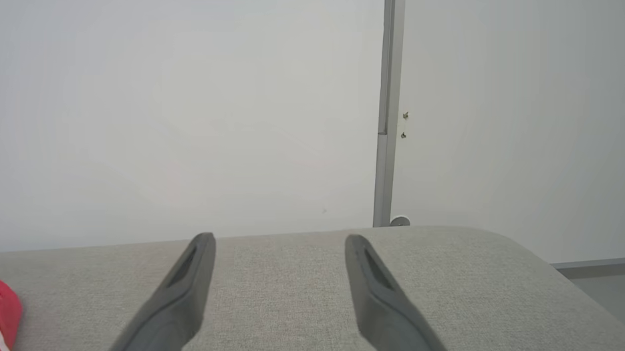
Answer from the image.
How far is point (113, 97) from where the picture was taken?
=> 52.7 centimeters.
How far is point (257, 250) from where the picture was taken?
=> 42.2 centimeters.
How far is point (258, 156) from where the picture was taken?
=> 60.1 centimeters.
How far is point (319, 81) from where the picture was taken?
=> 57.9 centimeters.
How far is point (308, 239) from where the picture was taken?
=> 45.4 centimeters.
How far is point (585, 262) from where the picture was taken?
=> 89.3 centimeters.
